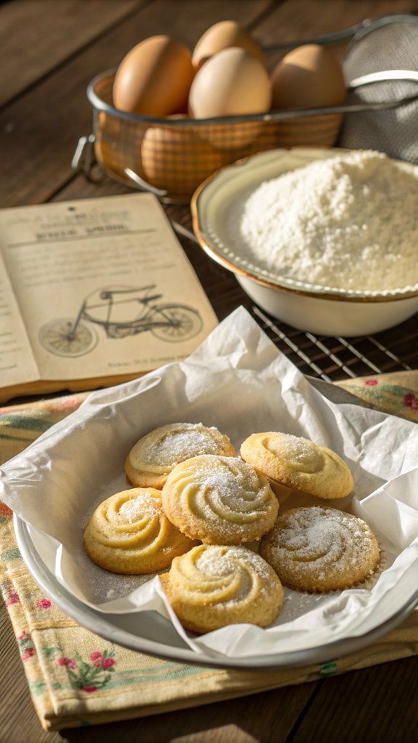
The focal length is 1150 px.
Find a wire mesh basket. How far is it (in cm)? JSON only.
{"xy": [192, 140], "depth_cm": 67.5}
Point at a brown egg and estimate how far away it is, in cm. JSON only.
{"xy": [231, 96], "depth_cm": 67.7}
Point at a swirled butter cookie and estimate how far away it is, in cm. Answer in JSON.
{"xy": [222, 588], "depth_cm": 44.9}
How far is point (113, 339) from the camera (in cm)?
60.6
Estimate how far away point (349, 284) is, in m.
0.579
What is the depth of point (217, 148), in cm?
68.4
